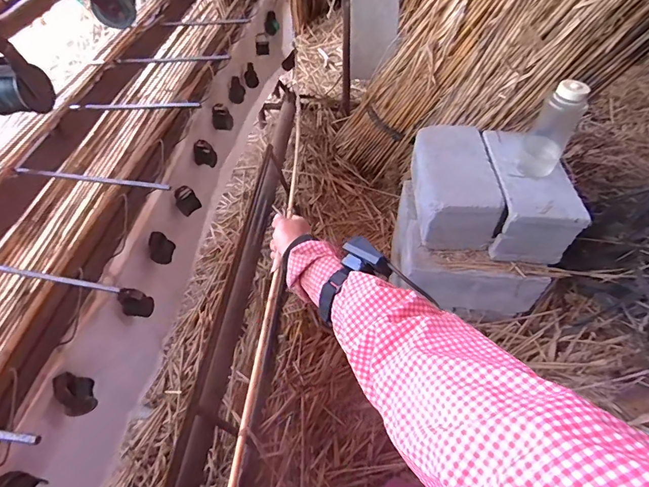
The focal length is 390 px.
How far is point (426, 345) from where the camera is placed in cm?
35.0

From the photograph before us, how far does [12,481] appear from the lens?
550 mm

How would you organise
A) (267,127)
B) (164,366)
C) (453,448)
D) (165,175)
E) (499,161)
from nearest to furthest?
1. (453,448)
2. (165,175)
3. (499,161)
4. (164,366)
5. (267,127)

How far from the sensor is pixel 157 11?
1039 mm

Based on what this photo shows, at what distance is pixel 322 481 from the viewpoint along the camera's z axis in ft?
3.877

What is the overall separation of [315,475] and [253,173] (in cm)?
140.0

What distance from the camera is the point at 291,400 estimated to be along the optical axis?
4.255ft

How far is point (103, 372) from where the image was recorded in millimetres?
774

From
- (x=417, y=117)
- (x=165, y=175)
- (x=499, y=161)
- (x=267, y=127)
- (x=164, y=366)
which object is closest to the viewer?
(x=165, y=175)

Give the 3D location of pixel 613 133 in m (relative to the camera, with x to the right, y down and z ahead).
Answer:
(1.676, -0.636, 2.242)

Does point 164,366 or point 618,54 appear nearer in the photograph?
point 618,54

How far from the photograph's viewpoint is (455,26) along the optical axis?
53.37 inches

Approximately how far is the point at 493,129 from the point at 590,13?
39.6cm

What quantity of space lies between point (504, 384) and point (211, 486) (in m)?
1.198

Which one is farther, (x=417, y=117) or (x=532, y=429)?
(x=417, y=117)

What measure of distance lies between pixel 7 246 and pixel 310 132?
5.316ft

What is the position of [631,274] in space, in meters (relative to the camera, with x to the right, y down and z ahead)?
(0.954, 0.095, 1.202)

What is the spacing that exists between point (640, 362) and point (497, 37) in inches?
39.89

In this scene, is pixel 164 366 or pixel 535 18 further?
pixel 164 366

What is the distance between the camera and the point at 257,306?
1.477 meters

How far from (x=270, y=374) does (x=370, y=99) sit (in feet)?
4.133

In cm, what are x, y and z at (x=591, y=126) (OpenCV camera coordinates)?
(153.7, -67.4, 222.3)

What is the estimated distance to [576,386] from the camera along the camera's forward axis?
114.4 cm
